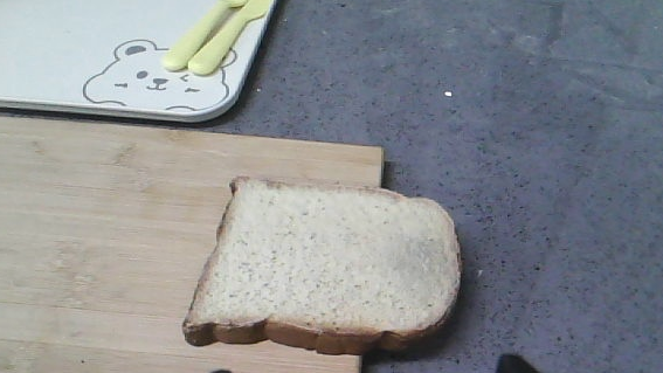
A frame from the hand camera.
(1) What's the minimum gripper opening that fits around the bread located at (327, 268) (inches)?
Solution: Approximately 5.3 inches.
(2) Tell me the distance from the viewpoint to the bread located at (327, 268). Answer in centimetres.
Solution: Roughly 30.9 centimetres from the viewpoint.
